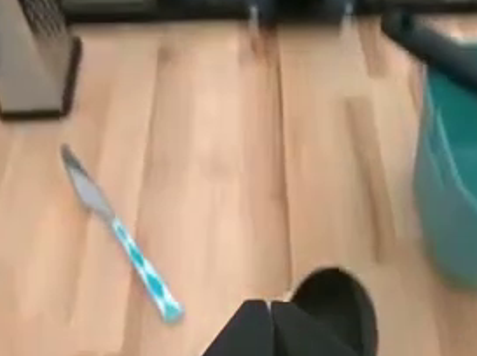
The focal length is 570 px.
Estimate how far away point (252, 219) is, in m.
0.516
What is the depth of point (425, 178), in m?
0.460
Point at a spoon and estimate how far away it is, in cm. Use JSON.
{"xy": [341, 304], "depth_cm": 40.0}
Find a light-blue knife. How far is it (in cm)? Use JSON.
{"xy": [126, 238], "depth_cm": 50.4}
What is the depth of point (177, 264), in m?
0.495
